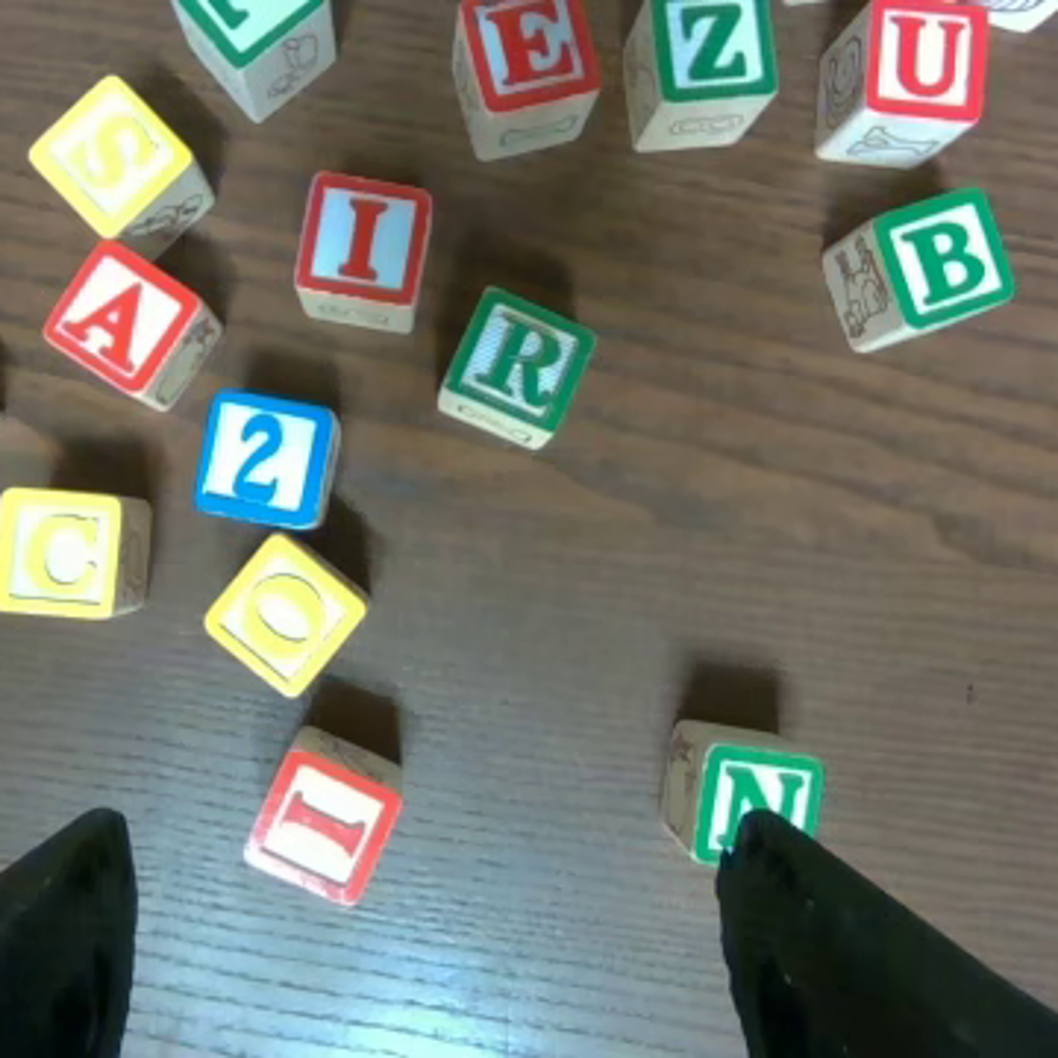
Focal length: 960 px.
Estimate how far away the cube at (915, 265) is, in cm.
24.2
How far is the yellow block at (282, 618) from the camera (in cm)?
23.2
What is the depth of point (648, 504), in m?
0.263
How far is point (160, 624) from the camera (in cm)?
26.0
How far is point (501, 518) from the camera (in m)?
0.262
